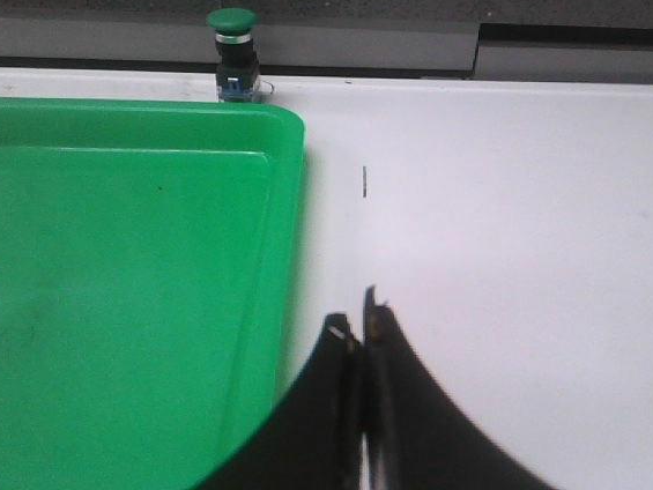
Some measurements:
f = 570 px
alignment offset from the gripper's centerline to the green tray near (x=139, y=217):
5.3 inches to the left, then 2.5 inches down
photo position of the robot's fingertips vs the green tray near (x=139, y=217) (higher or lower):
lower
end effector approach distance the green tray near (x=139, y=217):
9.0 inches
